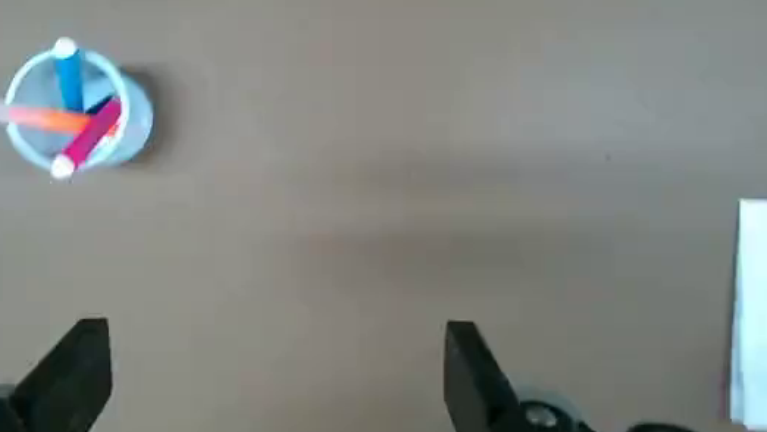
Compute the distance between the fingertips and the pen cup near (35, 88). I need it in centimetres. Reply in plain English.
About 35.9 cm straight-line.
